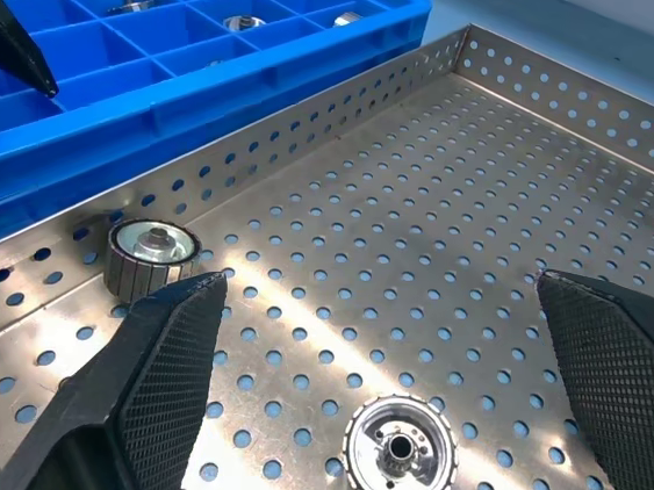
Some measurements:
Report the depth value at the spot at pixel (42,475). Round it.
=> 5 centimetres
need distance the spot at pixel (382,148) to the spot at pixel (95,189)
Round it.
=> 18 centimetres
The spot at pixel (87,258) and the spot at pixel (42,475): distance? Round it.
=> 17 centimetres
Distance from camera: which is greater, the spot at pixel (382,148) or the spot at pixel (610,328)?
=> the spot at pixel (382,148)
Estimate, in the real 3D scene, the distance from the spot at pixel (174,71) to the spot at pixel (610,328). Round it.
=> 27 centimetres
